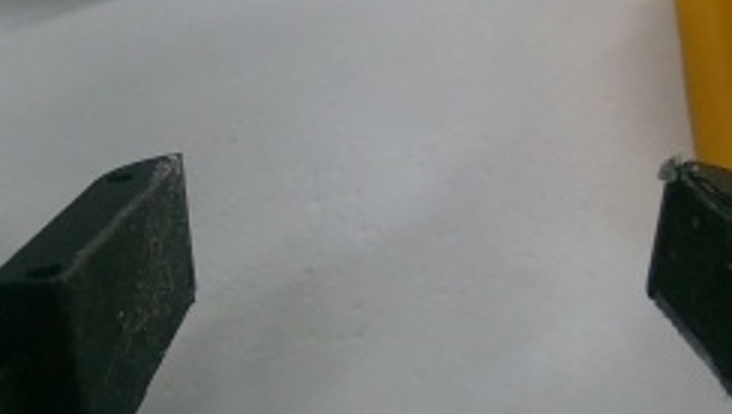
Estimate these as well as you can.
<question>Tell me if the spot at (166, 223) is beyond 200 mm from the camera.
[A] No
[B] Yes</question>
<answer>[A] No</answer>
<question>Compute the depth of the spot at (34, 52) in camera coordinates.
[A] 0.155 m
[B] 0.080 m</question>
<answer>[A] 0.155 m</answer>
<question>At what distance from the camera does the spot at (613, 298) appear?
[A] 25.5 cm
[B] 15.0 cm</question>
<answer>[B] 15.0 cm</answer>
